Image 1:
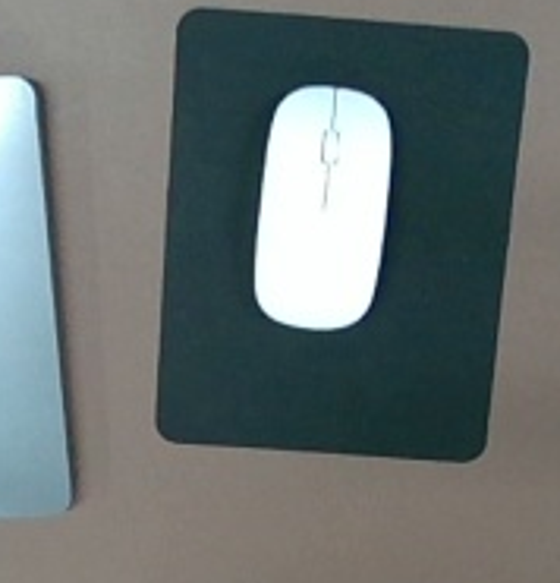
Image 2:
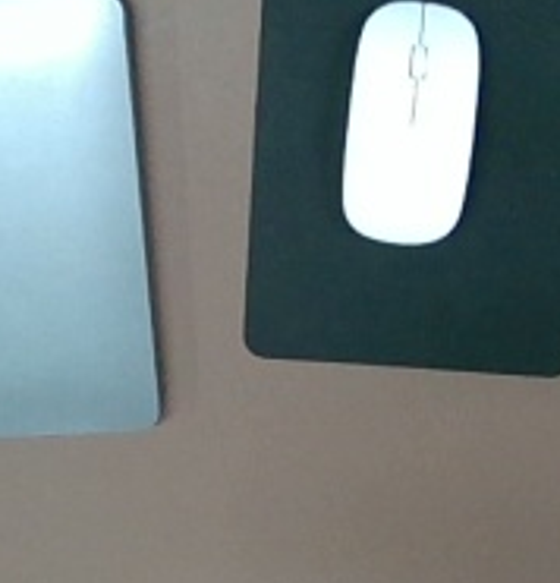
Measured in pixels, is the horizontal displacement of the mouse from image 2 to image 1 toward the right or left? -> Left
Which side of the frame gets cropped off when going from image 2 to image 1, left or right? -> Left
